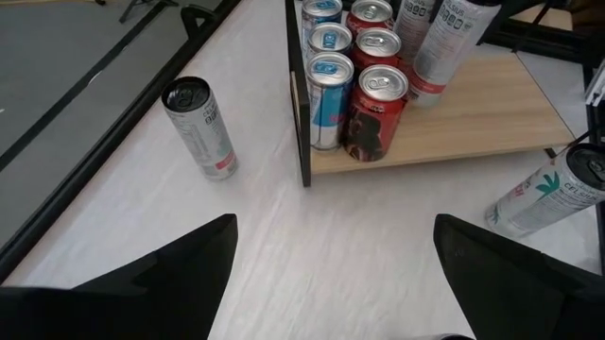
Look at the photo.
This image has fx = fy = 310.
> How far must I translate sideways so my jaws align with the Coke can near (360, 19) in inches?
Around 2.3 in to the right.
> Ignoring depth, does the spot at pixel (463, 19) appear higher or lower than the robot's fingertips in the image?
The spot at pixel (463, 19) is higher in the image.
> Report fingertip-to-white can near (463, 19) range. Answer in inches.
I'd put it at 12.5 in.
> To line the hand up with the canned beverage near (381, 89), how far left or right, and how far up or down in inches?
Adjust 2.8 in to the right and 1.1 in up.
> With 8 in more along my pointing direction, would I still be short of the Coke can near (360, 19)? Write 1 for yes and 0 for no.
1
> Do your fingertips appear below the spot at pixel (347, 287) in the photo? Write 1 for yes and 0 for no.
0.
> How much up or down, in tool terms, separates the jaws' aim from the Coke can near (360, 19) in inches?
Should be 4.2 in up.
